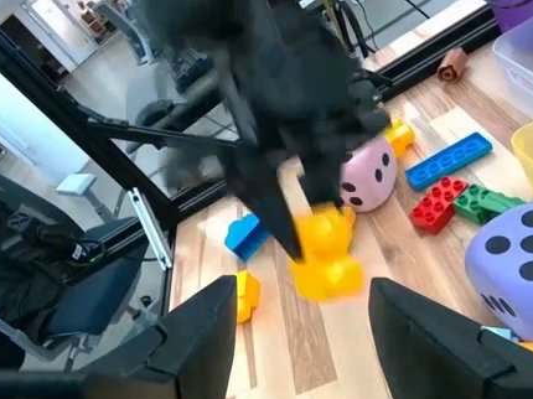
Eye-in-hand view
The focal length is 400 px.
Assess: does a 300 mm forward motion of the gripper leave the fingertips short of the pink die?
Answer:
Yep
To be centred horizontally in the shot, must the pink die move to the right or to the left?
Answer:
Left
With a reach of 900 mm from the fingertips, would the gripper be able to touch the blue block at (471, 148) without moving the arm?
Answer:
Yep
